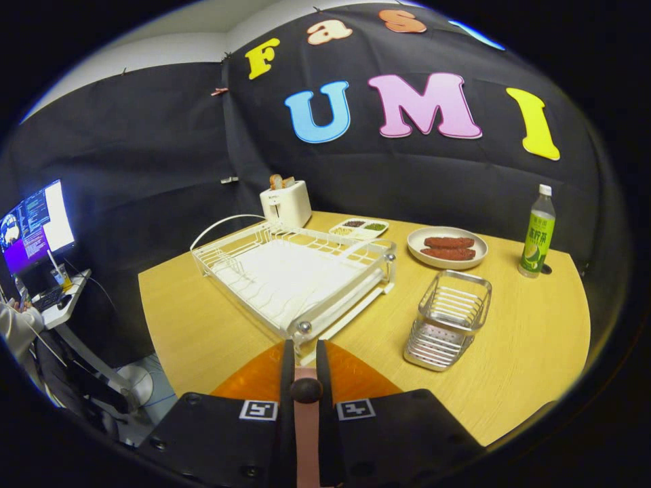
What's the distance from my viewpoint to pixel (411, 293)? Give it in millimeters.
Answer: That's 349 mm.
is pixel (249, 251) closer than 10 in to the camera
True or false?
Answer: False.
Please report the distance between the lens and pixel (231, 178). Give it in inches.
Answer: 39.9 in from the camera.
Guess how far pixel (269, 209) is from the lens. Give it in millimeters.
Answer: Around 660 mm.
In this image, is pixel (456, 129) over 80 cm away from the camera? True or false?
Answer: False.
